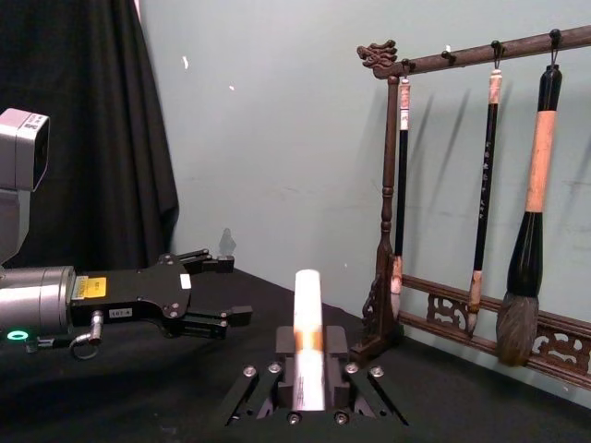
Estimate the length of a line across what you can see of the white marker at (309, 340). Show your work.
True size ≈ 1.2 cm
Edges: (295, 340), (322, 340)
Size in the image = 322 - 295 = 27 px
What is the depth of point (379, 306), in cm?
43.0
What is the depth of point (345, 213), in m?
0.55
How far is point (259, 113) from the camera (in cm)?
65.5
